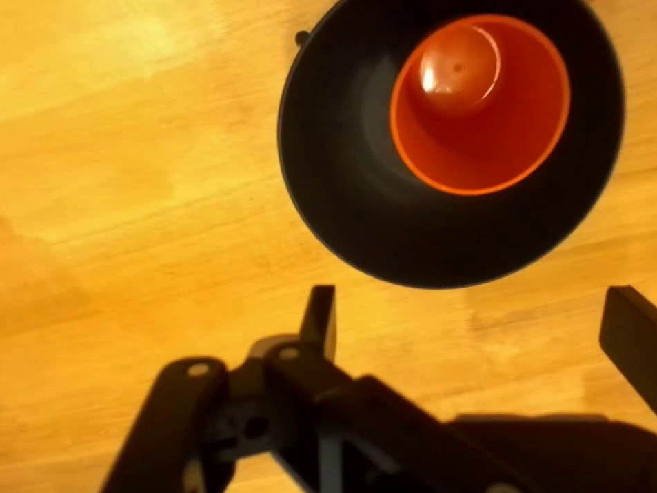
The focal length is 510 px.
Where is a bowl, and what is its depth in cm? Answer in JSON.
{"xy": [430, 241], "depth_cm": 32.9}
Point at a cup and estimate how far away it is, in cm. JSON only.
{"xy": [487, 138], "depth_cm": 28.9}
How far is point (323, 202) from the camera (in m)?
0.309
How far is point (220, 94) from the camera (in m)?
0.312
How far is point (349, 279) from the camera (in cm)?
38.9
